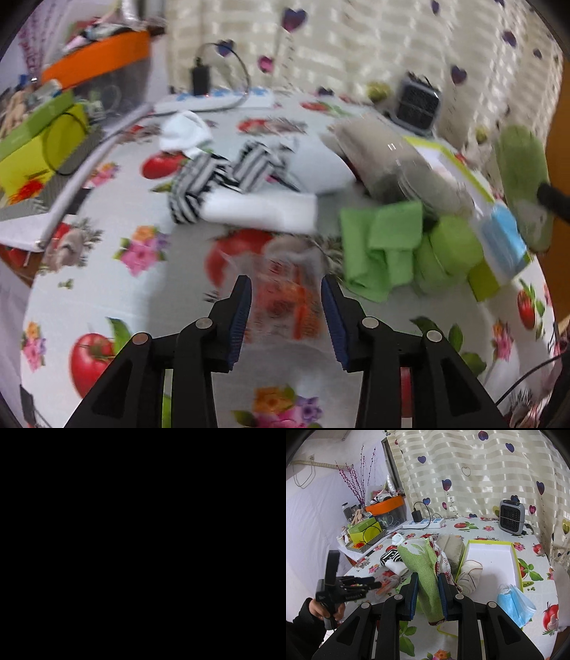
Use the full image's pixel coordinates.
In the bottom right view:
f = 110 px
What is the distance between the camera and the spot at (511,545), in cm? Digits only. 25.9
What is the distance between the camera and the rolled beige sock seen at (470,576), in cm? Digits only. 19.7
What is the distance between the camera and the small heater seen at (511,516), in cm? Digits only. 31.2
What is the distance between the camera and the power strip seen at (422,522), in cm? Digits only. 59.5
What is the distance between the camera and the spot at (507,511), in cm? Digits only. 32.2
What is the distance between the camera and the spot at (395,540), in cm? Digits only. 47.3
